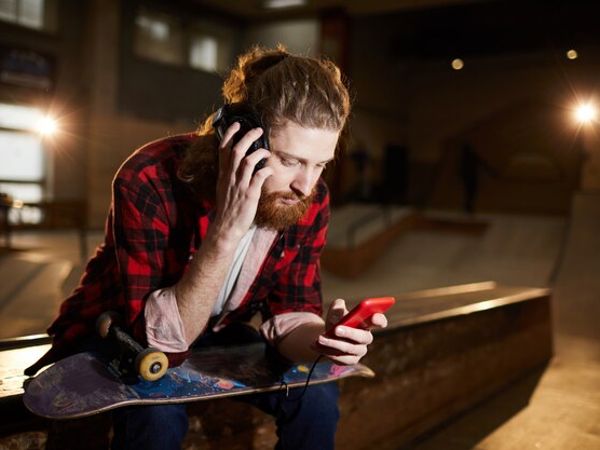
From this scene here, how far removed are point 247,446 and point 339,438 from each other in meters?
0.52

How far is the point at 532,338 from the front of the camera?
14.1 feet

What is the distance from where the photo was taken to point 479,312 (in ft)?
11.3

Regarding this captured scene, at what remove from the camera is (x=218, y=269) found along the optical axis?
4.99 feet

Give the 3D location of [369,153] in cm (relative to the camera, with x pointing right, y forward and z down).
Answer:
(218, 1768, -223)

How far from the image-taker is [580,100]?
17.2 meters

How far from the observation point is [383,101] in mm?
18314

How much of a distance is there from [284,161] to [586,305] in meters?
6.89

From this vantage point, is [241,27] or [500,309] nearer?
[500,309]

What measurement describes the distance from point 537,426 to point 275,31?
1490 cm

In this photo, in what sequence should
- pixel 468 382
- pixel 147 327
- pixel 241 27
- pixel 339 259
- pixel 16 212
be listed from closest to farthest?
pixel 147 327 < pixel 468 382 < pixel 339 259 < pixel 16 212 < pixel 241 27

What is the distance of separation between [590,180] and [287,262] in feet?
40.8

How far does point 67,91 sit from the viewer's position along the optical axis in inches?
507

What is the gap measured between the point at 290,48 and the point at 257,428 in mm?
14560

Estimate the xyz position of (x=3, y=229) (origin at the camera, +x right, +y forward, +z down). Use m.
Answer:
(-5.31, 10.04, 0.08)

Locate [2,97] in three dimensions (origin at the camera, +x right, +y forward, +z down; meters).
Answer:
(-6.26, 11.80, -2.68)

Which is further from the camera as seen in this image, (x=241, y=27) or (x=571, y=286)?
(x=241, y=27)

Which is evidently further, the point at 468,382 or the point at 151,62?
the point at 151,62

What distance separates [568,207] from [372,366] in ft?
52.3

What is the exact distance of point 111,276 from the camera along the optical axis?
1806 mm

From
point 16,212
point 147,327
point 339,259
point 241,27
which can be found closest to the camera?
point 147,327

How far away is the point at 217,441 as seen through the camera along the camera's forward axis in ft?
6.29

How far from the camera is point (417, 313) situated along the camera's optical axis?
3.11 metres
